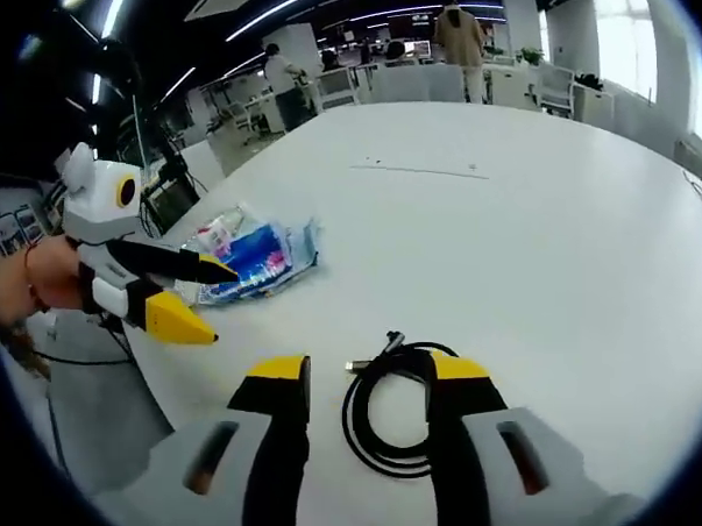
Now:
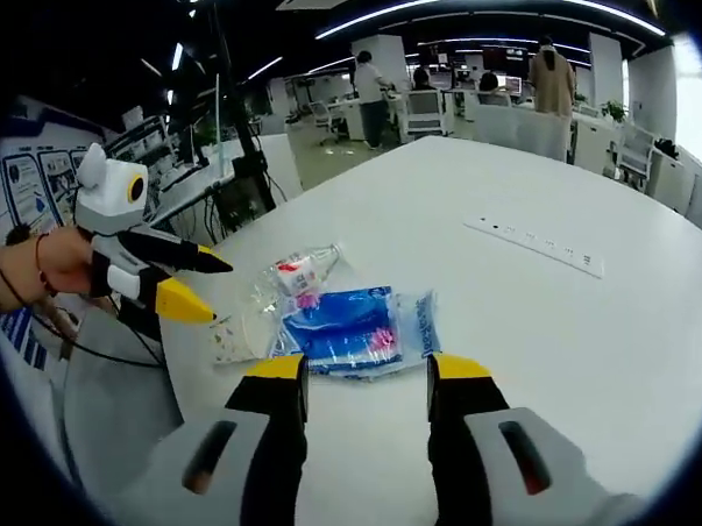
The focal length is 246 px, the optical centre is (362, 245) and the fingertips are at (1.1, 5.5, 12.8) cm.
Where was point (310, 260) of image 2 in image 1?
[220, 220]
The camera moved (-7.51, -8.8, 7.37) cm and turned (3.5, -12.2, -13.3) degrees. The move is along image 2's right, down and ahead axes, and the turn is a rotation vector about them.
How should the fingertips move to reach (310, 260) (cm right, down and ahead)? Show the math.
Same point in image 1: (220, 220)
Lens distortion: too large to triangulate
Depth ≈ 35.5 cm
Right of the camera ≈ -7.7 cm
Down from the camera ≈ 2.1 cm
Offset = (right, down, depth) - fingertips = (-7.7, 2.1, 35.5) - (1.1, 5.5, 12.8) = (-8.8, -3.4, 22.7) cm
Between the fingers? no
